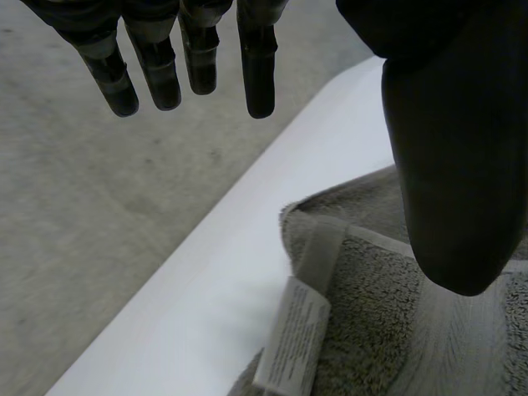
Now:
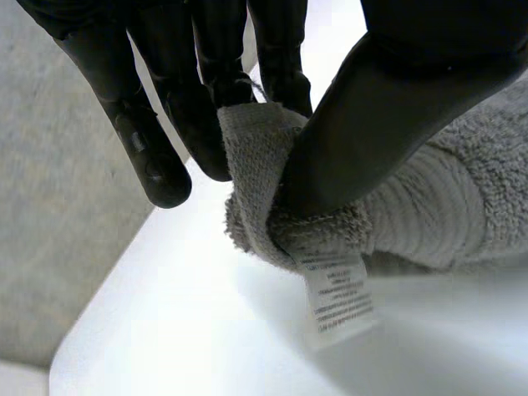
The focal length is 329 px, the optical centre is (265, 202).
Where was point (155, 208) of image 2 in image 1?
[70, 369]
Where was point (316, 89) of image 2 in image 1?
[271, 240]
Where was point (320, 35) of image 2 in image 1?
[284, 180]
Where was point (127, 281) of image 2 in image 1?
out of view
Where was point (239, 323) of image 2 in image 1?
out of view
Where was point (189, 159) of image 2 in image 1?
[127, 304]
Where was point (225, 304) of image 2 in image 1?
out of view
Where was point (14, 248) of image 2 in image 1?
out of view
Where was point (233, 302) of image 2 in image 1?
out of view
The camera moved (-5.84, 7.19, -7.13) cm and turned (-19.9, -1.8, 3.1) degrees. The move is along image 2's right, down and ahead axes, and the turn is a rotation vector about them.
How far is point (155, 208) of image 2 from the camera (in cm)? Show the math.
Match in image 1: (70, 369)
Lens distortion: small
Corrected for the turn = (70, 369) rotated by (19.9, 1.8, -3.1) degrees = (108, 249)
Disparity in x = 108 - 155 = -47 px
Pixels from centre = 108 - 265 = -157 px
Depth = (focal length · move right - pixels from centre · move ahead) / disparity = (329 · (-5.84) - (-157) · (-7.13)) / (-47) = (-1921.36 - 1119.41) / (-47) = -3040.77 / (-47) = 64.7 cm
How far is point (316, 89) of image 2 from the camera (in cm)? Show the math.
Match in image 1: (271, 240)
Lens distortion: small
Corrected for the turn = (271, 240) rotated by (19.9, 1.8, -3.1) degrees = (281, 123)
Disparity in x = 281 - 316 = -35 px
Pixels from centre = 281 - 265 = 16 px
Depth = (focal length · move right - pixels from centre · move ahead) / disparity = (329 · (-5.84) - 16 · (-7.13)) / (-35) = (-1921.36 - (-114.08)) / (-35) = -1807.28 / (-35) = 51.6 cm
